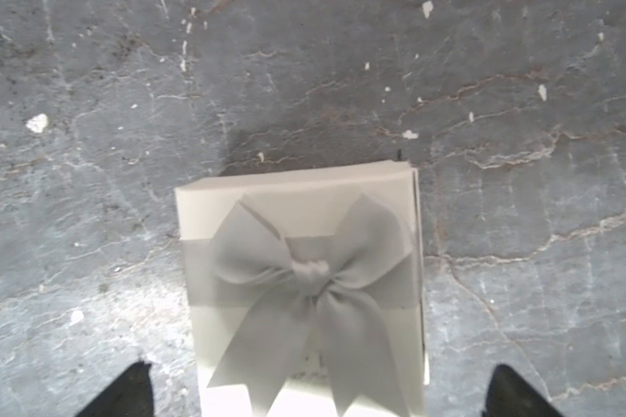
(1) Move the end effector until it points at the white box at (x=303, y=293) — how far in each direction, sideways and vertical? Answer in a sentence.
Solution: Correction is 0.008 m left and 0.008 m up.
(2) How much does the wrist need to advance for the fingertips to be even with the white box at (x=303, y=293)? Tell me briefly.
Solution: Around 0.019 m forward.
